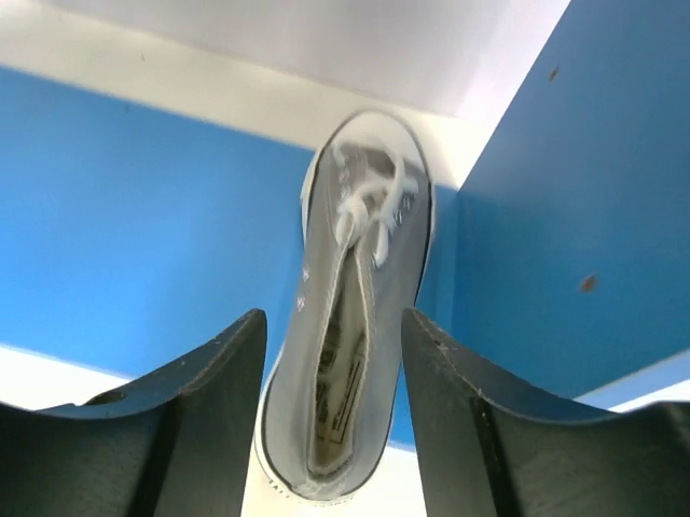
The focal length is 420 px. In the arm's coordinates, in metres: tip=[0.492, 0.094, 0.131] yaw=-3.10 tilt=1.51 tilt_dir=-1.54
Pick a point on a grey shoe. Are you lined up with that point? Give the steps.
Grey shoe: pixel (368, 193)
Going straight down, the gripper lands at: (321, 357)
Offset right in the image ~ 0.018 m
Offset up in the image ~ 0.077 m
Image right, in the arm's axes = (cos(yaw), sin(yaw)) = (cos(-3.10), sin(-3.10)) = (-0.999, -0.042)
Image up, in the arm's axes = (-sin(yaw), cos(yaw)) = (0.042, -0.999)
Move = offset right * image right + offset up * image up = 0.018 * (-0.999, -0.042) + 0.077 * (0.042, -0.999) = (-0.015, -0.078) m
Target = tip + move = (0.492, 0.094) + (-0.015, -0.078) = (0.477, 0.016) m
Length of the move = sqrt((-0.015)**2 + (-0.078)**2) = 0.079 m
Lined up (within 0.02 m)? 0.079 >= 0.02, so no
